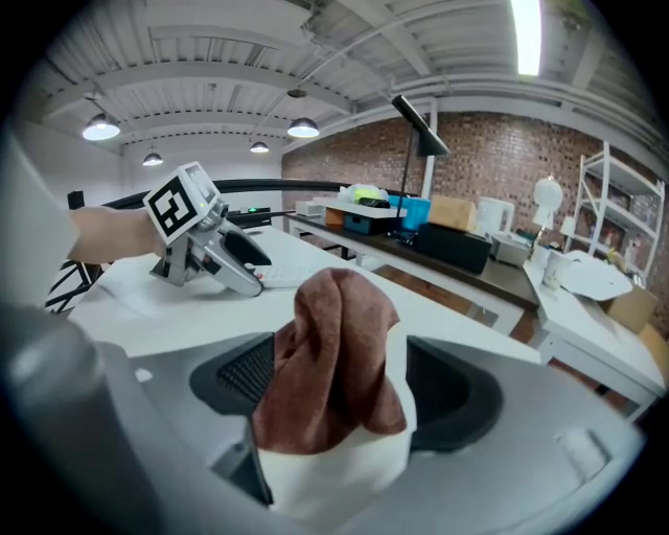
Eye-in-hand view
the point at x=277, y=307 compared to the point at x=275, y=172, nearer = the point at x=277, y=307
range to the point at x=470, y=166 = 1.5 m
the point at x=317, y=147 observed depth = 3.8 m
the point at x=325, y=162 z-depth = 3.7 m
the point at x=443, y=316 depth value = 0.2 m
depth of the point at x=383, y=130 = 2.3 m
